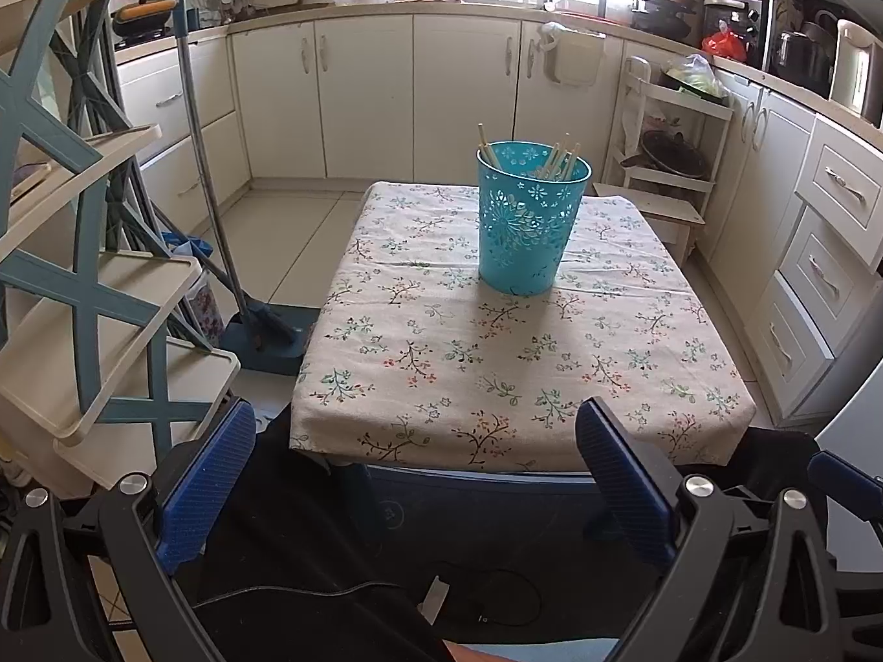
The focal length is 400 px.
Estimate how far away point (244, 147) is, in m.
1.575
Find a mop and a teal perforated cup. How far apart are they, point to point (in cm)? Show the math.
Mop: at (216, 218), depth ~ 66.0 cm
Teal perforated cup: at (529, 221), depth ~ 41.4 cm
Gap across the image ~ 48.9 cm
Depth gap = 66.0 - 41.4 = 24.6 cm
Straight-line distance = sqrt(gap across the image**2 + depth gap**2) = sqrt(48.9**2 + 24.6**2) = 54.7 cm
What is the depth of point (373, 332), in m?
0.432
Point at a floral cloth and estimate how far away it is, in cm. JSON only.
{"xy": [520, 361], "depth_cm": 40.1}
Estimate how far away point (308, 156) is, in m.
1.576
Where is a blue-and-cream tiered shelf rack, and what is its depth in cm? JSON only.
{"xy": [88, 289], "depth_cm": 24.9}
